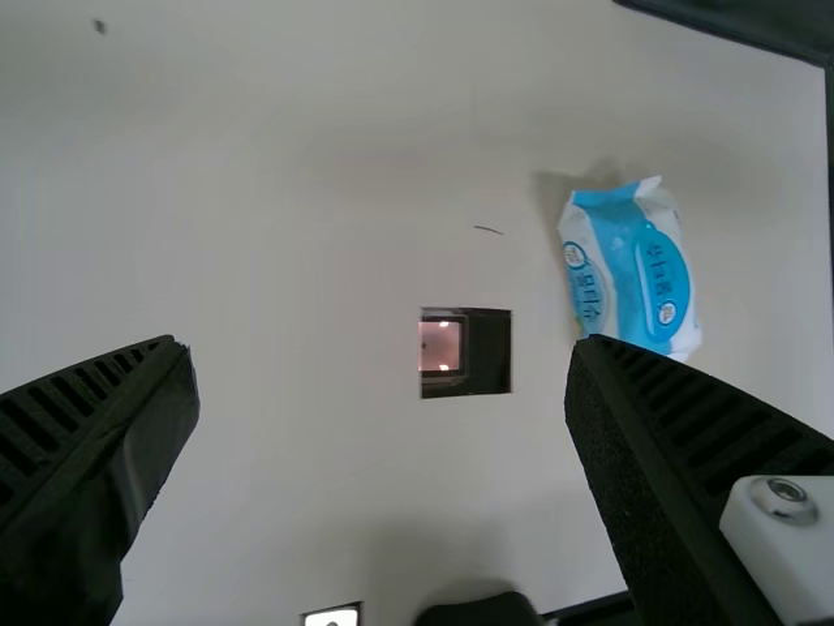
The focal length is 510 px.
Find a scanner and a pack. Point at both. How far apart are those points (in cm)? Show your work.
Scanner: at (455, 352), depth ≈ 35.0 cm
Pack: at (639, 274), depth ≈ 33.9 cm
Difference across the image ≈ 13.3 cm
Depth difference = 35.0 − 33.9 = 1.1 cm
Straight-line distance = √(difference across the image² + depth difference²) = √(13.3² + 1.1²) = 13.3 cm
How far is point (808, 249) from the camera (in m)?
0.502
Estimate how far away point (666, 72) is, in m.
0.433
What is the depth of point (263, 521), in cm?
29.9
